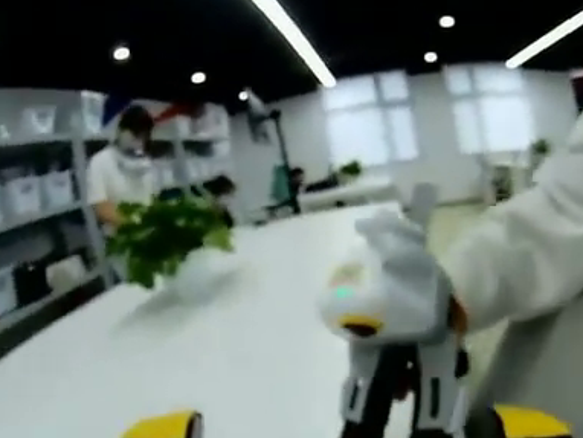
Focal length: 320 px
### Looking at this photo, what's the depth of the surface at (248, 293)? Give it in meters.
0.78 metres, roughly.

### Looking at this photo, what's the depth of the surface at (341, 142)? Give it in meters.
5.10 metres, roughly.

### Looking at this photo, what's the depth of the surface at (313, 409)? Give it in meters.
0.32 metres, roughly.

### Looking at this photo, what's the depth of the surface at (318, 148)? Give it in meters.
5.20 metres, roughly.

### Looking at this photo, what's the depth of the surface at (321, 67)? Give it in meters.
4.27 metres, roughly.

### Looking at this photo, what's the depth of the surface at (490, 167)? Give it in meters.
4.21 metres, roughly.

